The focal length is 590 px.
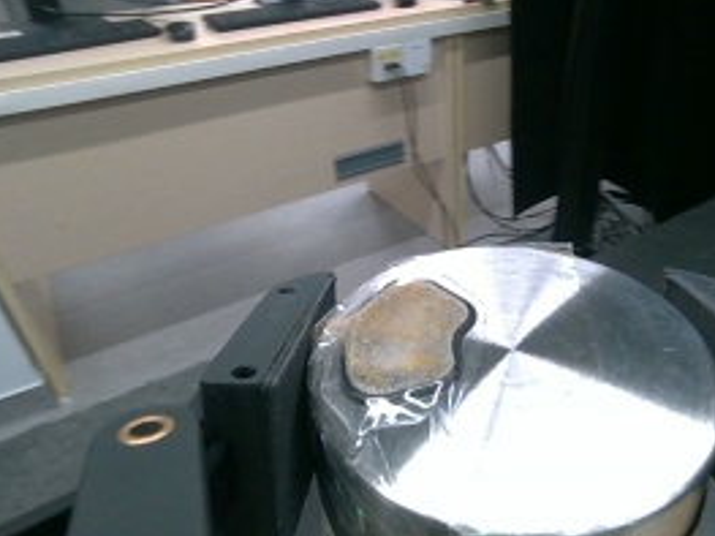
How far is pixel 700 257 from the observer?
36.6 cm

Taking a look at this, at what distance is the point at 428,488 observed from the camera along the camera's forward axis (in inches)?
2.53

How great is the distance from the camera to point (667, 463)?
0.063 meters

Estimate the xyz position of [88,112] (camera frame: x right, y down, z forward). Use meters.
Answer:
(-0.598, -0.349, 1.421)

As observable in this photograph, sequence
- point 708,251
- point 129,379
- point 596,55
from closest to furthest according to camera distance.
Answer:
point 708,251, point 596,55, point 129,379

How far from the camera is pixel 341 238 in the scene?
2.248m

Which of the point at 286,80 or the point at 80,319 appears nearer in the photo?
the point at 286,80

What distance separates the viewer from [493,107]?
1.851 meters

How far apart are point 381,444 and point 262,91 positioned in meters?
1.575

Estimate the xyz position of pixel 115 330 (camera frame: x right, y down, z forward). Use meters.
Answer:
(-0.725, 0.191, 1.898)

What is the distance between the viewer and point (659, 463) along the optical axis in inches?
2.47

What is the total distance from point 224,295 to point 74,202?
2.014 feet

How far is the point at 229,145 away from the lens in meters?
1.582

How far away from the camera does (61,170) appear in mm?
1454

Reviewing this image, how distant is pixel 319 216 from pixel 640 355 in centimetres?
236.5

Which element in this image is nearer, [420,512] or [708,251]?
[420,512]

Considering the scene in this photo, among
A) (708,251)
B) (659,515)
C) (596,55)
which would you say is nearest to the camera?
(659,515)

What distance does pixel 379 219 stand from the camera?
7.686 feet

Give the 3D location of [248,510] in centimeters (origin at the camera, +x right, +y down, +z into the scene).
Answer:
(-1.4, 3.1, 7.7)

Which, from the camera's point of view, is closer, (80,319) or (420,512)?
(420,512)

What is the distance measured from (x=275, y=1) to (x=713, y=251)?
1.676 metres

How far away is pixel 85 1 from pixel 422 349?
196.3cm

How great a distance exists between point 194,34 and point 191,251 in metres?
0.954
